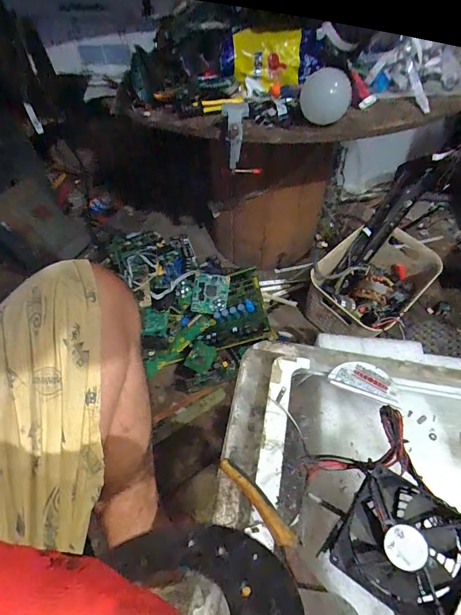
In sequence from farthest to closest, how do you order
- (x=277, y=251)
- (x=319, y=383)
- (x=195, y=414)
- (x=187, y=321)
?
1. (x=277, y=251)
2. (x=187, y=321)
3. (x=195, y=414)
4. (x=319, y=383)

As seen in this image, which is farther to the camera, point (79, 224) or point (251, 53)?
point (79, 224)

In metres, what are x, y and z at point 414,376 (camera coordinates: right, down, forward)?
(0.230, 0.086, 0.441)

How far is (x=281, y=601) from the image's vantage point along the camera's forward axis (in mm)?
218

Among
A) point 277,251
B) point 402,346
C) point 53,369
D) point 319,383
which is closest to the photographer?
point 53,369

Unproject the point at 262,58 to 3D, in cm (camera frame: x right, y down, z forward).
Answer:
(4.9, -38.2, 54.4)

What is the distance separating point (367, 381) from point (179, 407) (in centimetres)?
45.1

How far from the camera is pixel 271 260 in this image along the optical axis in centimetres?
100.2

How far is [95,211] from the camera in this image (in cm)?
123.8

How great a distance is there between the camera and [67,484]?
303 millimetres

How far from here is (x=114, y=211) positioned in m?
1.232

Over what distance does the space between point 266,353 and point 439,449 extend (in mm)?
219

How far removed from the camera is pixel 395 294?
78.8 centimetres

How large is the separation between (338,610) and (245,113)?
53.8cm

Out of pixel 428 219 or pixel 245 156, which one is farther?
pixel 428 219

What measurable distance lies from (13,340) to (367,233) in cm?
74.8

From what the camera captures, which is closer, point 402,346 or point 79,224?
point 402,346

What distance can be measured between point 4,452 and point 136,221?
107.3 cm

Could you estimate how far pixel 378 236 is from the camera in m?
0.850

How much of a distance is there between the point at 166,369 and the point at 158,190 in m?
0.627

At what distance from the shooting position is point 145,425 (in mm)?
426

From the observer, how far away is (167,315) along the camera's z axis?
0.837m

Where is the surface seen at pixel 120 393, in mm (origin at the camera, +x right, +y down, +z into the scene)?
(-120, 94, 387)
